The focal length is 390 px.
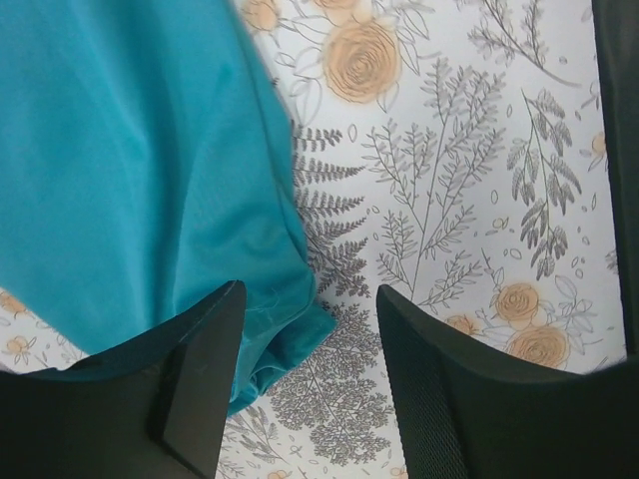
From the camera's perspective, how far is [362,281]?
249 mm

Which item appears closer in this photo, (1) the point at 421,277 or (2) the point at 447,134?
(2) the point at 447,134

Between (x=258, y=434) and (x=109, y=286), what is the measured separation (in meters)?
0.16

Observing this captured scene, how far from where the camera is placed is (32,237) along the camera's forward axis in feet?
0.75

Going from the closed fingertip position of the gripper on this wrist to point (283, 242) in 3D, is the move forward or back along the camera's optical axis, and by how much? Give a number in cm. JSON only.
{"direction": "forward", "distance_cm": 7.4}

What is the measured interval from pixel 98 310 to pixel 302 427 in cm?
16.7

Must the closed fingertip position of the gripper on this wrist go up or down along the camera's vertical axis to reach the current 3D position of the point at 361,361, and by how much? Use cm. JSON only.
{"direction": "down", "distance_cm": 6.4}

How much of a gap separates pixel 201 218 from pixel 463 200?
14.9cm

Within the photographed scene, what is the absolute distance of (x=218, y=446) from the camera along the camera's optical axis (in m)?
0.11

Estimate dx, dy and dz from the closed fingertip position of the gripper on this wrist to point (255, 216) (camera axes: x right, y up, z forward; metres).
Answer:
(-0.030, 0.033, 0.068)

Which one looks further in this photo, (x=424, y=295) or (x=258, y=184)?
(x=424, y=295)

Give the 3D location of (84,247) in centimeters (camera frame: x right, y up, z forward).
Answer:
(-13.6, -0.3, 23.2)

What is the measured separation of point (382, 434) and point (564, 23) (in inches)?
11.08

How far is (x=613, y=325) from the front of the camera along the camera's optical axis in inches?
9.83

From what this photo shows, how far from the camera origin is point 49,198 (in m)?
0.22

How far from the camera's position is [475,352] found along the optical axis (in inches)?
3.19

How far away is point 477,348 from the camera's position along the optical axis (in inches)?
3.34

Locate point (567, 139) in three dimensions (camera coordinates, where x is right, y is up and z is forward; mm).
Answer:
(140, 57, 212)

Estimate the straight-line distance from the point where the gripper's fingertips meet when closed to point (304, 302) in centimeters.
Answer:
7.2

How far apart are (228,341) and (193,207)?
10.9 centimetres

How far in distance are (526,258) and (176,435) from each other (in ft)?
0.74

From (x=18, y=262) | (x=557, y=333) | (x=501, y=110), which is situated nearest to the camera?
(x=501, y=110)

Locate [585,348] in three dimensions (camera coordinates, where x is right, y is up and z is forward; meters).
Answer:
(0.182, -0.070, 0.257)

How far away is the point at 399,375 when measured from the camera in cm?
10.8

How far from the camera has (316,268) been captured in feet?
0.81

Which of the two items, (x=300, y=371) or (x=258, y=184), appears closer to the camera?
(x=258, y=184)

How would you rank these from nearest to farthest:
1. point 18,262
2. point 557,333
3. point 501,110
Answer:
point 501,110 < point 18,262 < point 557,333
